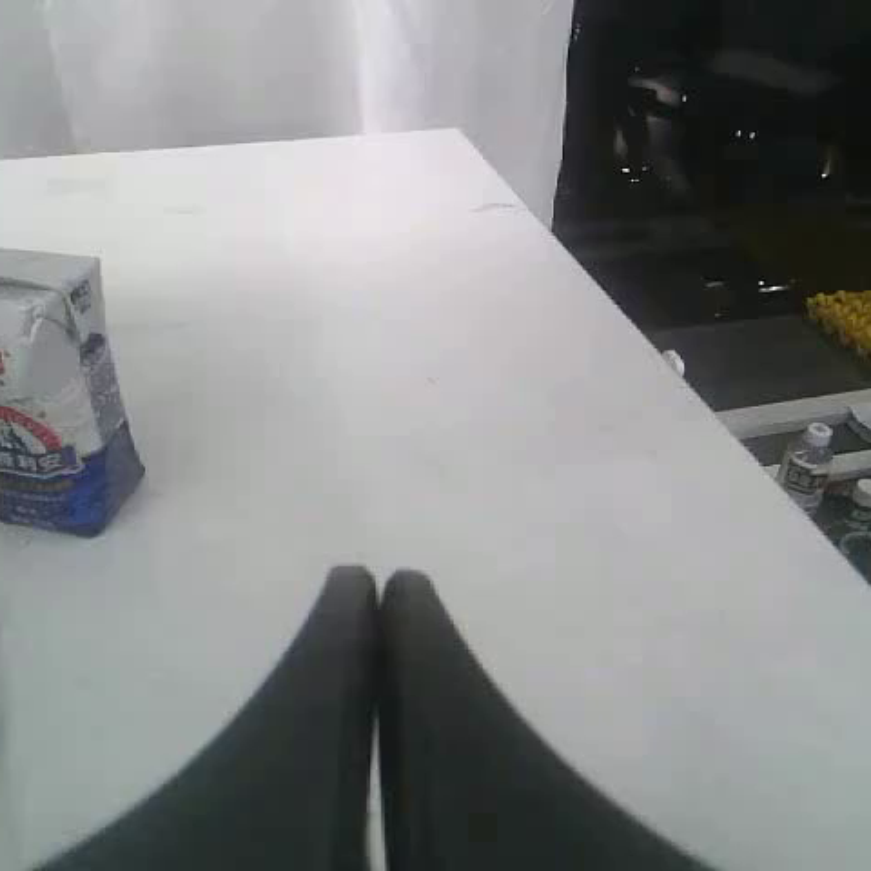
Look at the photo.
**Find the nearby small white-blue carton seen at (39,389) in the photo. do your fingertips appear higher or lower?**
Lower.

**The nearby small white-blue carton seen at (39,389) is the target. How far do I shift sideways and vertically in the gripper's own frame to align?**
Left 4.6 inches, then down 1.4 inches.

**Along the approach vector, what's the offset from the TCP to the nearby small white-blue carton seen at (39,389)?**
7.7 inches.

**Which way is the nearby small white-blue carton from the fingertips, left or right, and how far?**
Left 4.6 inches.

